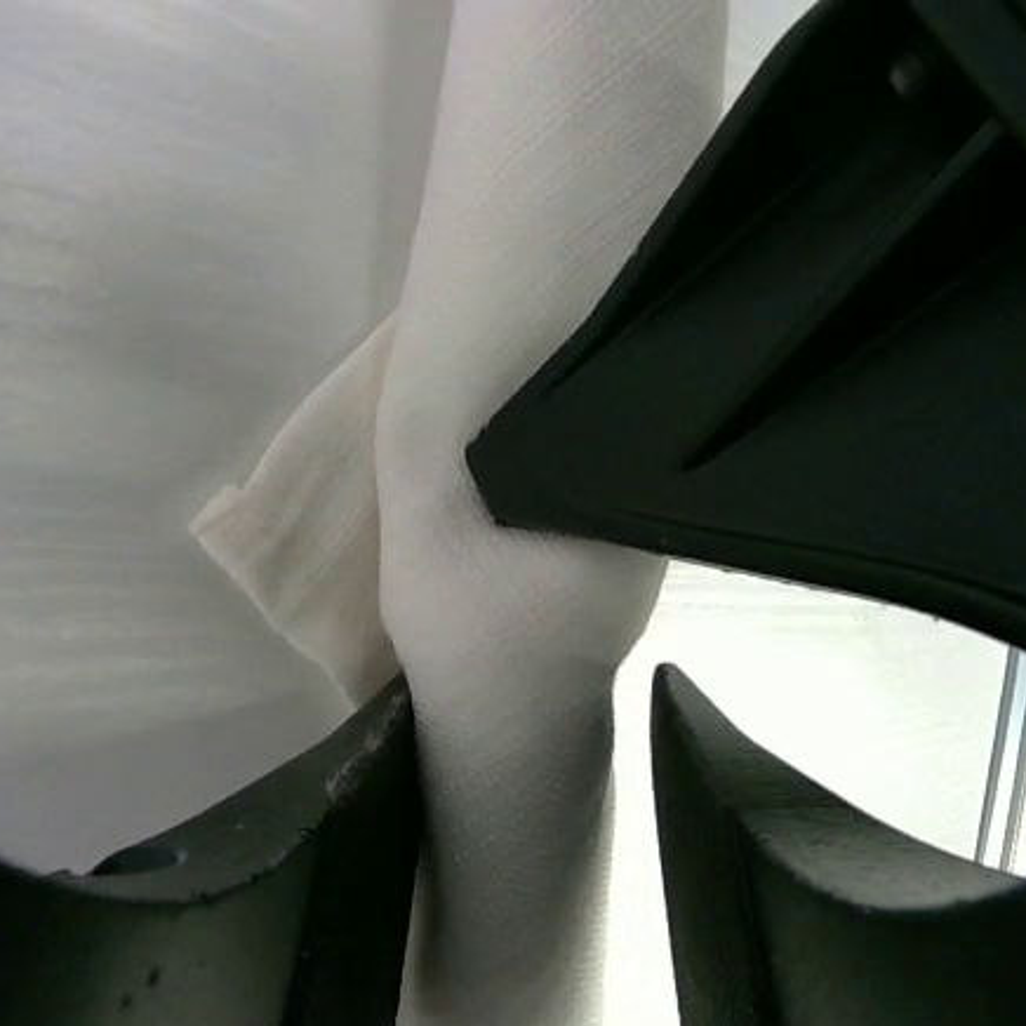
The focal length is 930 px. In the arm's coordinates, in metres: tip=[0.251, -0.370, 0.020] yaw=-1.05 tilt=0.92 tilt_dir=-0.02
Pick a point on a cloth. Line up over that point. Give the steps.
Cloth: at (577, 107)
Where the gripper would land: (529, 684)
Gap right in the picture: about -0.002 m
Gap up in the picture: about 0.084 m
Picture right, in the arm's axes = (cos(yaw), sin(yaw)) = (cos(-1.05), sin(-1.05)) = (0.498, -0.867)
Picture up, in the arm's axes = (-sin(yaw), cos(yaw)) = (0.867, 0.498)
Move = gap right * picture right + gap up * picture up = -0.002 * (0.498, -0.867) + 0.084 * (0.867, 0.498) = (0.072, 0.044) m
New position = tip + move = (0.251, -0.370) + (0.072, 0.044) = (0.323, -0.326) m
Distance to move = sqrt(0.072^2 + 0.044^2) = 0.084 m
Lined up before moving (within 0.02 m)? 0.084 >= 0.02, so no
